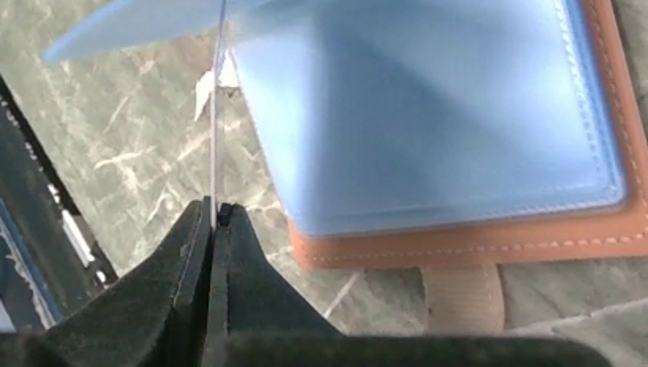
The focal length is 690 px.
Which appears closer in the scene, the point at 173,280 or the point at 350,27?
the point at 173,280

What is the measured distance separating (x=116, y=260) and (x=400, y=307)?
155 millimetres

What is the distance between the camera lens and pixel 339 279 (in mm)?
209

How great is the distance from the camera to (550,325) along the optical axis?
0.166m

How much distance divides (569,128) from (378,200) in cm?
5.3

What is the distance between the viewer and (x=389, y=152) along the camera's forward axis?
0.174 m

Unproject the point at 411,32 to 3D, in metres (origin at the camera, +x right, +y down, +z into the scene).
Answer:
(0.020, -0.035, 0.161)

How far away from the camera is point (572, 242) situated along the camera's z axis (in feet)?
0.502

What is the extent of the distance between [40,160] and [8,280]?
0.304 ft

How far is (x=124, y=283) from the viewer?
9.5 cm

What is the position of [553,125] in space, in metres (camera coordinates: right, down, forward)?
(0.047, -0.012, 0.147)

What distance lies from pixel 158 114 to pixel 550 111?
15.3 centimetres

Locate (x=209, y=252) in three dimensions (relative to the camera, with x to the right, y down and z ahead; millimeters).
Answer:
(-19, 11, 110)

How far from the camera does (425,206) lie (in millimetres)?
172

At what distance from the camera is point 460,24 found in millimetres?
153

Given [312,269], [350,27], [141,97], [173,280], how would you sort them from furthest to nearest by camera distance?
1. [141,97]
2. [312,269]
3. [350,27]
4. [173,280]

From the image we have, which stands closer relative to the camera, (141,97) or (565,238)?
(565,238)

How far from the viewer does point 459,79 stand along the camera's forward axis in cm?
15.7

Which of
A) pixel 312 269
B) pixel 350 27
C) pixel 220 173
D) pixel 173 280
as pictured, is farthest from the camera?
pixel 220 173

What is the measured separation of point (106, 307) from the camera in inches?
3.41

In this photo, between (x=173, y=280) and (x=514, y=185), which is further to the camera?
(x=514, y=185)

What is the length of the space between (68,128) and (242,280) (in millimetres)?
235

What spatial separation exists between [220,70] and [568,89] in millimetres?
116
